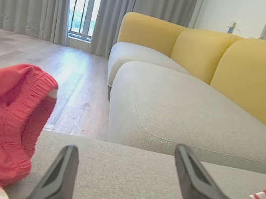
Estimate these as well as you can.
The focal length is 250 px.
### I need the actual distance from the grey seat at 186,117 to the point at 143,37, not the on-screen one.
7.1 feet

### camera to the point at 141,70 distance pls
4.1 feet

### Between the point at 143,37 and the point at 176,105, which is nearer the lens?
the point at 176,105

